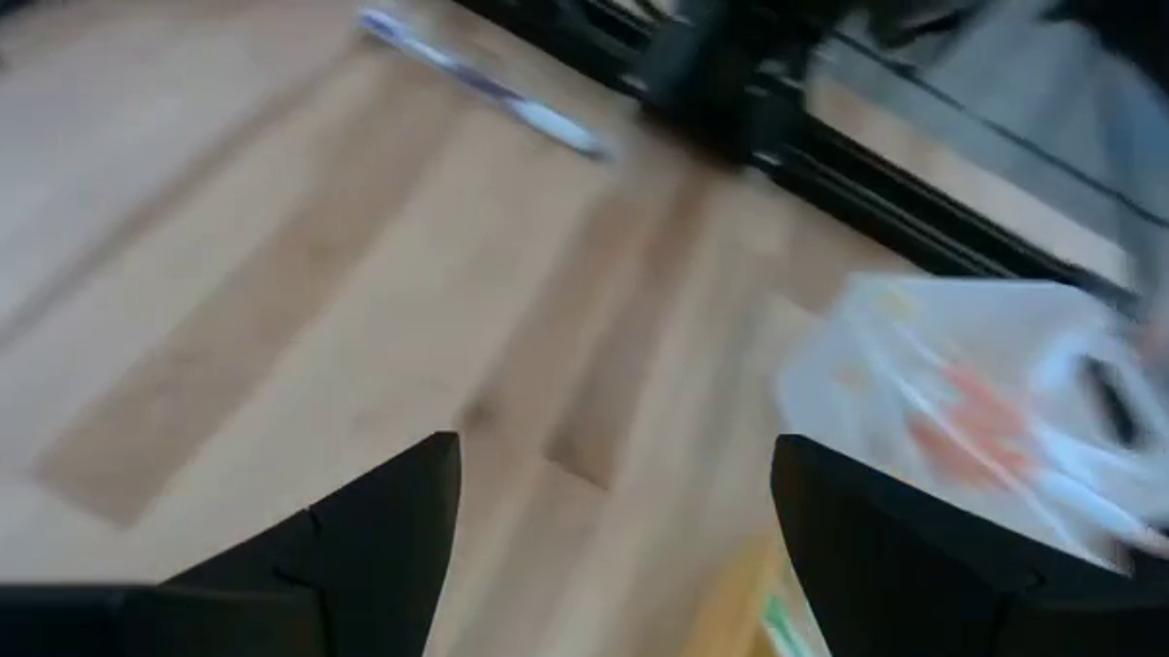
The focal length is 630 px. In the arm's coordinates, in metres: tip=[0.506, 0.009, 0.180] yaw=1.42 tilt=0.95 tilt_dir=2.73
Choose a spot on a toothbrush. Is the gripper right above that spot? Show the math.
Toothbrush: at (435, 55)
Where the gripper would land: (432, 618)
Gap right in the picture ≈ -0.037 m
Gap up in the picture ≈ 0.351 m
Picture right, in the arm's axes = (cos(yaw), sin(yaw)) = (cos(1.42), sin(1.42)) = (0.150, 0.989)
Picture up, in the arm's axes = (-sin(yaw), cos(yaw)) = (-0.989, 0.150)
Move = gap right × picture right + gap up × picture up = -0.037 × (0.150, 0.989) + 0.351 × (-0.989, 0.150) = (-0.353, 0.016) m
New position = tip + move = (0.506, 0.009) + (-0.353, 0.016) = (0.153, 0.025) m
Distance to move = √((-0.353)² + 0.016²) = 0.353 m
Lined up (within 0.02 m)? 0.353 ≥ 0.02, so no
